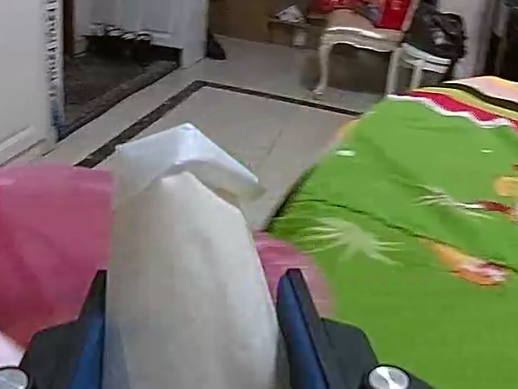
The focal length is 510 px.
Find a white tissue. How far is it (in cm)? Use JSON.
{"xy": [194, 334], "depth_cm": 9.8}
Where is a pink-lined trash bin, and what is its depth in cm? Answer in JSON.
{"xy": [15, 244], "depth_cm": 30.4}
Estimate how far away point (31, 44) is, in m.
1.819
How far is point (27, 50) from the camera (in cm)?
180.5
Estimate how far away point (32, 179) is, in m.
0.290
